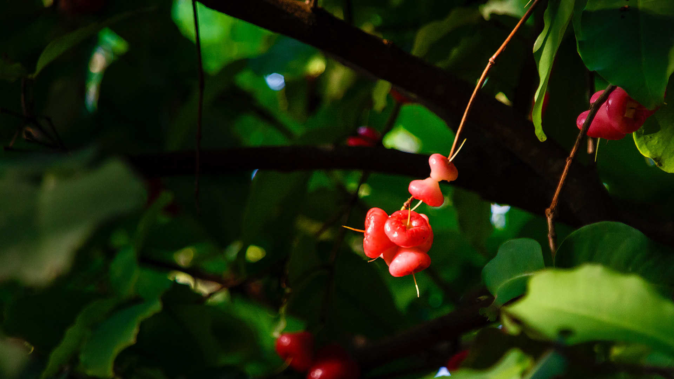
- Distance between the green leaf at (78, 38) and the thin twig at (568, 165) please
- ~426 millimeters
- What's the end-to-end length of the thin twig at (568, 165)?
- ~122 millimeters
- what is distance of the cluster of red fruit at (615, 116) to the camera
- ~450 millimeters
